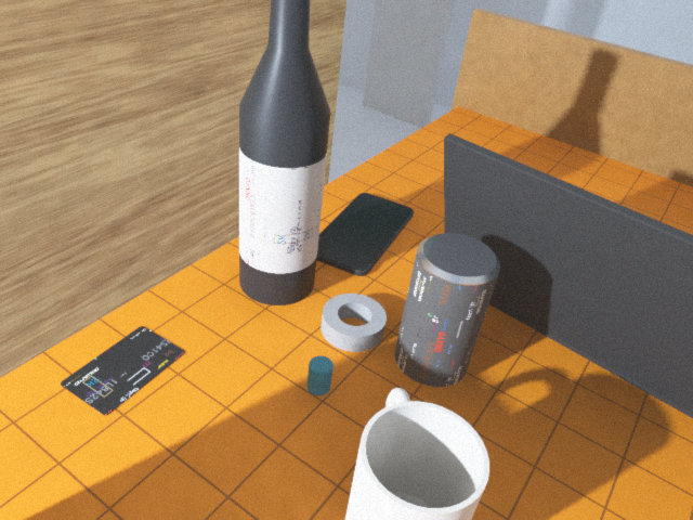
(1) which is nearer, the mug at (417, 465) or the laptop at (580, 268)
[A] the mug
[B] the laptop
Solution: A
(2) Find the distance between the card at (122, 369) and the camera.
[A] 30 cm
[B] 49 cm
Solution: B
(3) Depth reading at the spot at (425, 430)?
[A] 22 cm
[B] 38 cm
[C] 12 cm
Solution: B
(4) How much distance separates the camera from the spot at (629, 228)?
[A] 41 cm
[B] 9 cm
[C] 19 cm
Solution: A
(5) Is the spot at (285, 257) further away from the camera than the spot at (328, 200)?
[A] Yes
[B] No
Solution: B
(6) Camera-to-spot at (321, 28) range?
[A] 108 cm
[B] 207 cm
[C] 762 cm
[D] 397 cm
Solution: A
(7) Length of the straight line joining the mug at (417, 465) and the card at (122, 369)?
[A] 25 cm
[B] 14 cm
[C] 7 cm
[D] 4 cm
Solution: A
